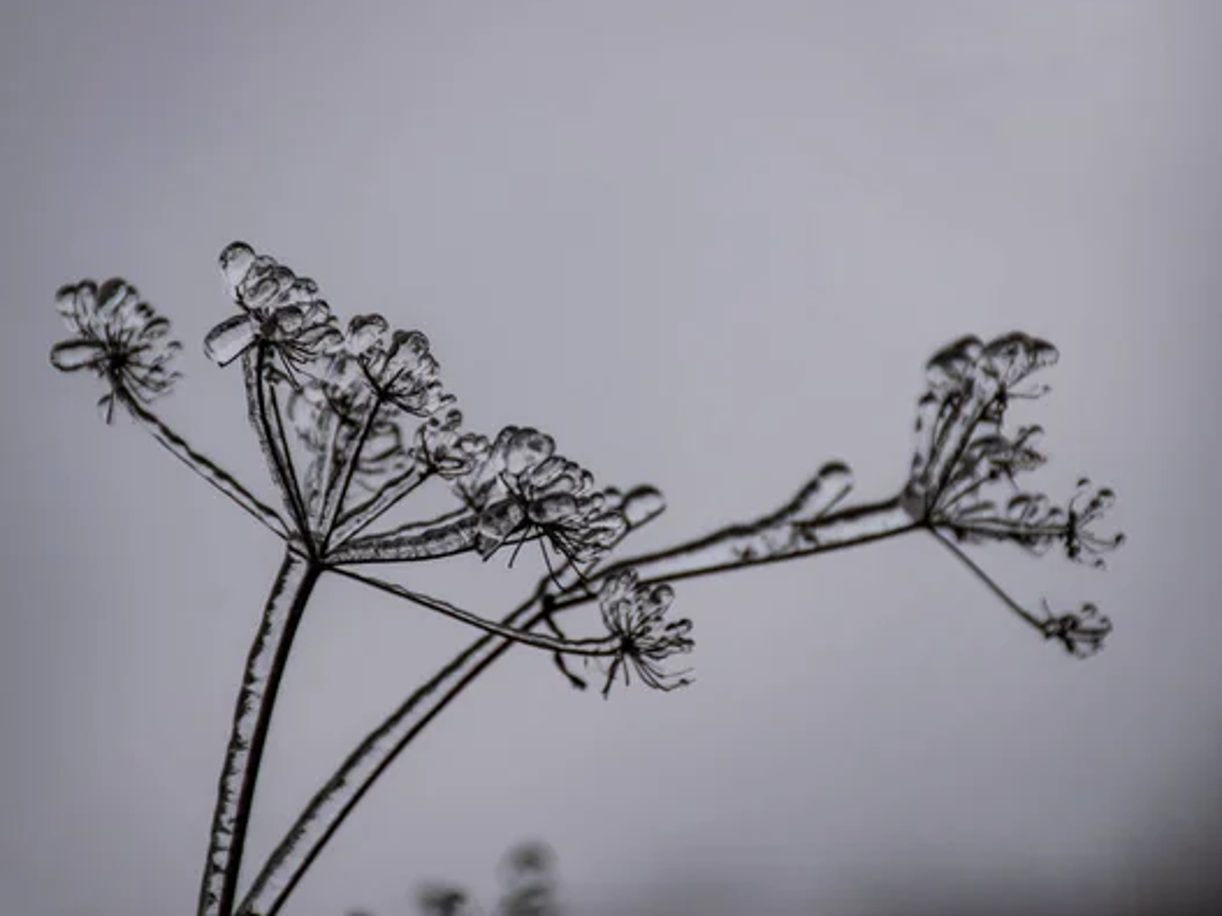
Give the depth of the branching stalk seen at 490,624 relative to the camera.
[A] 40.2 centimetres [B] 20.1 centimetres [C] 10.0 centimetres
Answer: B
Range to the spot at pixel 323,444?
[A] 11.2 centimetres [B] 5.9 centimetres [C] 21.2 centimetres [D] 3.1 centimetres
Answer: C
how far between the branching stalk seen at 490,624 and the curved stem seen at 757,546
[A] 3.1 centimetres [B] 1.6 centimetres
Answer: A
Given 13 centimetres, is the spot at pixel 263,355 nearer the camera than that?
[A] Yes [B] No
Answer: B
